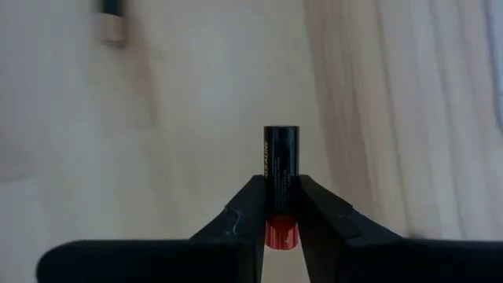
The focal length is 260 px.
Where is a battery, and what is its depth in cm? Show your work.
Pixel: (280, 134)
Opposite edges: (281, 126), (281, 249)
Apparent size = 249 - 126 = 123 px
Real size ≈ 4.6 cm
Depth = focal length · real size / apparent size = 260 · 4.6 / 123 = 9.7 cm
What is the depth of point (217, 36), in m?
0.171
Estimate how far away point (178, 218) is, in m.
0.177
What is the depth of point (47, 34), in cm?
16.9
